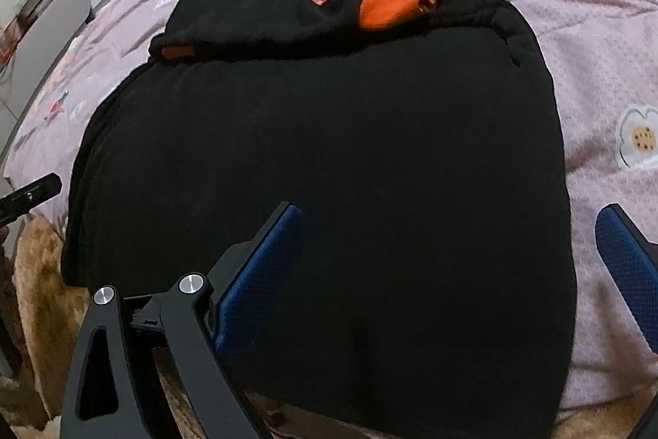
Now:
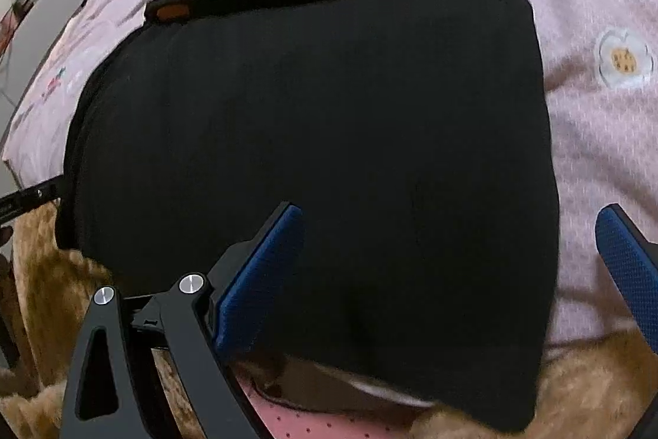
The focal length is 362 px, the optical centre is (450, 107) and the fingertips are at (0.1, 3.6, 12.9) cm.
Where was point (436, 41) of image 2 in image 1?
[455, 114]
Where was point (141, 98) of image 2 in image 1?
[147, 145]
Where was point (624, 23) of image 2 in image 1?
[644, 97]
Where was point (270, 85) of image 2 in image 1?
[283, 149]
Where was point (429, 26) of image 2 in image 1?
[447, 97]
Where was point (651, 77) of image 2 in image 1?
out of view
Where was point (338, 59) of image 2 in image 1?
[354, 128]
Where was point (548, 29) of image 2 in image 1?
[568, 102]
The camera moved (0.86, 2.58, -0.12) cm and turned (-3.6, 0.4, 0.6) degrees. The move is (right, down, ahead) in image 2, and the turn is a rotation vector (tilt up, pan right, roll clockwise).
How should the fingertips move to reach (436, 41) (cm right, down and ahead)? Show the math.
Match in image 1: (455, 114)
Lens distortion: small
Without the rotation = (455, 114) rotated by (3.6, -0.4, -0.6) degrees = (452, 91)
Disparity in y = 91 - 41 = 50 px
Pixels from centre = 91 - 107 = -16 px
Depth = (focal length * move down - pixels from centre * move ahead) / disparity = (362 * 2.58 - (-16) * (-0.12)) / 50 = (933.96 - 1.92) / 50 = 932.04 / 50 = 18.6 cm
Right of the camera = (x - centre x) * depth / focal length = (436 - 450) * 18.6 / 362 = -0.7 cm
Down from the camera = (y - centre y) * depth / focal length = (41 - 107) * 18.6 / 362 = -3.4 cm
Offset = (right, down, depth) - fingertips = (-0.7, -3.4, 18.6) - (0.1, 3.6, 12.9) = (-0.8, -7.0, 5.7) cm
Between the fingers? no
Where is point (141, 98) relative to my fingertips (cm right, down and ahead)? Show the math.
Match in image 1: (147, 145)
Lens distortion: too large to triangulate
Estimated depth: about 20.1 cm
Right of the camera: about -23.6 cm
Down from the camera: about -0.6 cm
Offset = (right, down, depth) - fingertips = (-23.6, -0.6, 20.1) - (0.1, 3.6, 12.9) = (-23.7, -4.2, 7.2) cm
Between the fingers? no
